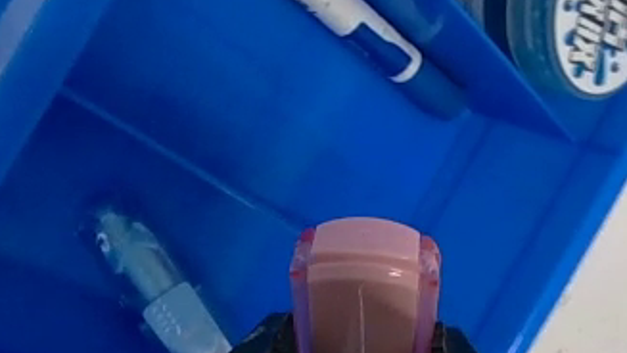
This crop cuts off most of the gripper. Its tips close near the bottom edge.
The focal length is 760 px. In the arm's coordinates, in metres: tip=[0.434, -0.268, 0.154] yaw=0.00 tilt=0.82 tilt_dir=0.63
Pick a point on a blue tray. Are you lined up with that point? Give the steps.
Blue tray: pixel (110, 54)
Spot straight below the gripper: (362, 338)
Error right in the image ≈ 0.006 m (measured parallel to the ground, though from here the point appears left of the landing spot)
Error up in the image ≈ 0.038 m
Image right, in the arm's axes = (cos(yaw), sin(yaw)) = (cos(0.00), sin(0.00)) = (1.000, 0.000)
Image up, in the arm's axes = (-sin(yaw), cos(yaw)) = (0.000, 1.000)
Move = error right × image right + error up × image up = 0.006 × (1.000, 0.000) + 0.038 × (0.000, 1.000) = (0.006, 0.038) m
Goal = tip + move = (0.434, -0.268) + (0.006, 0.038) = (0.440, -0.230) m
Length of the move = √(0.006² + 0.038²) = 0.038 m
Lined up (within 0.02 m)? 0.038 ≥ 0.02, so no
